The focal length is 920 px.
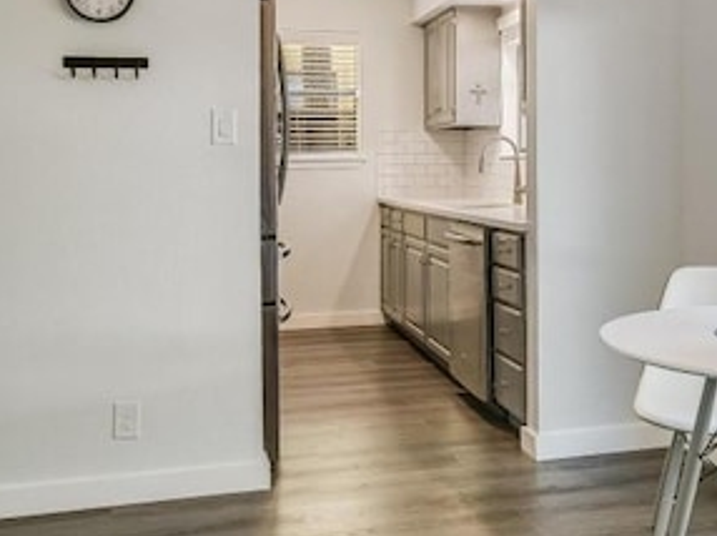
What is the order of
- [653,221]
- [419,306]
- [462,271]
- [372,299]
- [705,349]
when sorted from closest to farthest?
[705,349]
[653,221]
[462,271]
[419,306]
[372,299]

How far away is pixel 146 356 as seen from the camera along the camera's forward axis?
3.35 meters

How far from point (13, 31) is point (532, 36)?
1.84m

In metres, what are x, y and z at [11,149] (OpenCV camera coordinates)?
(-1.13, -0.40, 3.19)

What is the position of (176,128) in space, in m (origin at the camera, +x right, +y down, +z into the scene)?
(-0.62, -0.49, 3.27)

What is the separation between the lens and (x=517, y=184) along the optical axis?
5258 mm

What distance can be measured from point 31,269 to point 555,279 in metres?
1.87

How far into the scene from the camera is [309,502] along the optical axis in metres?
3.29

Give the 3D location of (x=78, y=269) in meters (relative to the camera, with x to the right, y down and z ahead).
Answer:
(-0.93, -0.01, 3.27)

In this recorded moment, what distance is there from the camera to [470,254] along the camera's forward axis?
4.37m

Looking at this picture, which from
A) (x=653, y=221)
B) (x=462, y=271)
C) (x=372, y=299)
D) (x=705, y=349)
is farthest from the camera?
(x=372, y=299)

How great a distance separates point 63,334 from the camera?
3.29m

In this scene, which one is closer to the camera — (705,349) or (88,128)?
(705,349)

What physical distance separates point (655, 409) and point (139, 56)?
2.04m

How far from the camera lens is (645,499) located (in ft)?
10.3

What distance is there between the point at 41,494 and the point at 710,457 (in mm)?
2368

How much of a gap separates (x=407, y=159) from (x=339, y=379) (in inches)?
81.9

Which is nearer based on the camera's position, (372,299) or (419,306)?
(419,306)

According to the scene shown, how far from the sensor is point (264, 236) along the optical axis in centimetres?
351

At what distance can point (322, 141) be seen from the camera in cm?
652

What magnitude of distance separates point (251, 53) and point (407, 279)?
106 inches

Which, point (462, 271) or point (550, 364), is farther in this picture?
point (462, 271)

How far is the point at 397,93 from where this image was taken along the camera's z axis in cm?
653
